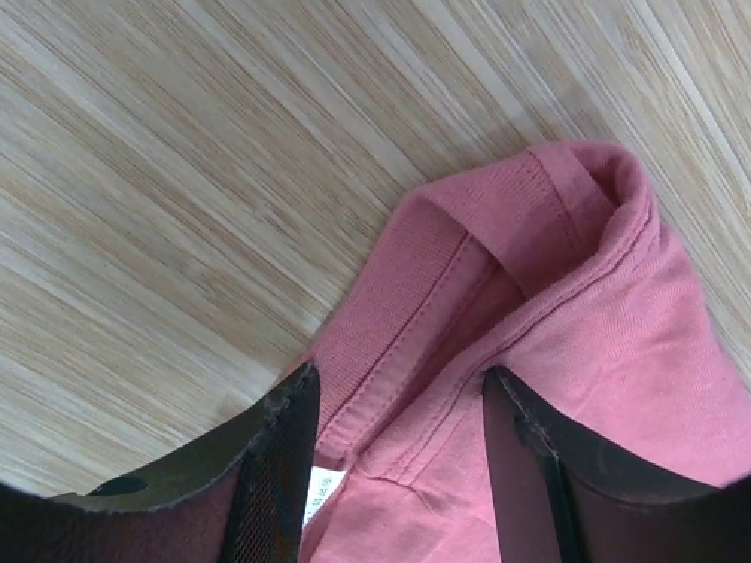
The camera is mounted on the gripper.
The lateral move that lines the hand up with the fabric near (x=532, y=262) is 32mm right.
In the gripper's forward direction, the gap from the tips to the fabric measures 19mm.
